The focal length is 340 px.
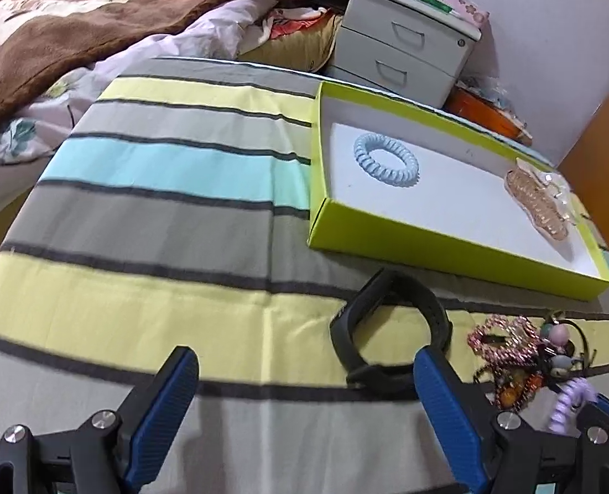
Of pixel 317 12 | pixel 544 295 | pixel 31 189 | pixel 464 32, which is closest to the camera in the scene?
pixel 544 295

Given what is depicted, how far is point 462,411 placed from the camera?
7.7 centimetres

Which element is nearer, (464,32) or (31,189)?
(31,189)

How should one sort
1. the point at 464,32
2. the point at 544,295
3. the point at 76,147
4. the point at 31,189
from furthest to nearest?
the point at 464,32, the point at 31,189, the point at 544,295, the point at 76,147

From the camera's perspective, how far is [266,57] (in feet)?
2.376

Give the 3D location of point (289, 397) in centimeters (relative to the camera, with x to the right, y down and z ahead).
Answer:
(-0.6, 6.1, 13.0)

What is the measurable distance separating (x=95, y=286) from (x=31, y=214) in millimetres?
69

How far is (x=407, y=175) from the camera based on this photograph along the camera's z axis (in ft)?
0.773

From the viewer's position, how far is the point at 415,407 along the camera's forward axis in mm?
140

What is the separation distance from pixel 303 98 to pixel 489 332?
244 mm

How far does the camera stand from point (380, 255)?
0.184 m

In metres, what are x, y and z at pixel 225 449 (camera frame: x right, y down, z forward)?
(-0.030, 0.076, 0.110)

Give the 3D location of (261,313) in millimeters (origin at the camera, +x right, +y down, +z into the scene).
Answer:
(-19, 30, 151)

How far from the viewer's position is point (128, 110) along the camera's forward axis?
223 millimetres

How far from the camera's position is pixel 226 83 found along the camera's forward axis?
27.8 cm

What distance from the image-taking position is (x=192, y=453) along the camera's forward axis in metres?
0.105

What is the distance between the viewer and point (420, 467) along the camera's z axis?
12.1 cm

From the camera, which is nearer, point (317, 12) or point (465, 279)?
point (465, 279)

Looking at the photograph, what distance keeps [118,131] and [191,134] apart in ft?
0.178

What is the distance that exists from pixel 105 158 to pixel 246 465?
19.1cm

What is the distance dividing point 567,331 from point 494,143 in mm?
195

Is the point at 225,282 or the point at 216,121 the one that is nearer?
the point at 225,282

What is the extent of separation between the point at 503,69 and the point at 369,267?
139.2cm
